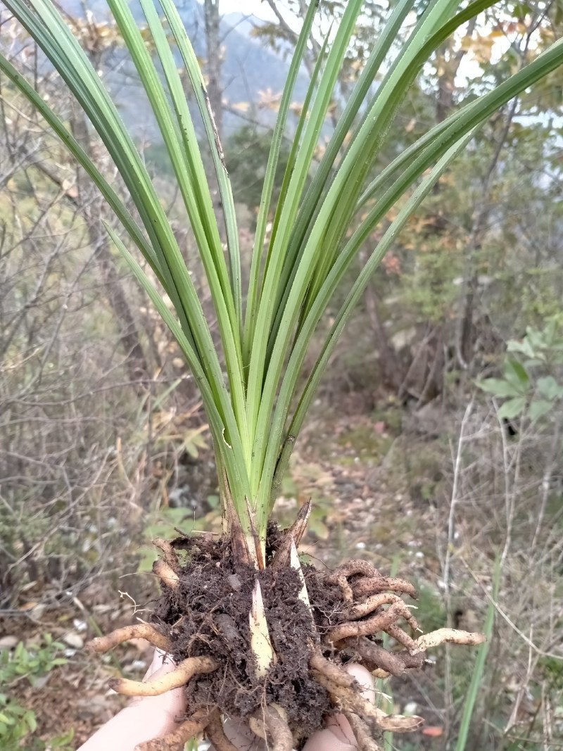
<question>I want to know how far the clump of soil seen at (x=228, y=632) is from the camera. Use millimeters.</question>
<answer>280mm</answer>
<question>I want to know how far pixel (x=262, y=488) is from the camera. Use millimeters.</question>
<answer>298mm</answer>
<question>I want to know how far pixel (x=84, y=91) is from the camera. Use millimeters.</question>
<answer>232mm</answer>
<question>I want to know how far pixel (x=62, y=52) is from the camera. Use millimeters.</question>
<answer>229mm</answer>
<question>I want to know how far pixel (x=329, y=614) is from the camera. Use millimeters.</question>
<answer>306mm</answer>
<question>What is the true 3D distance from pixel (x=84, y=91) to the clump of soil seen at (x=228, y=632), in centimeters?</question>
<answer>25.7cm</answer>
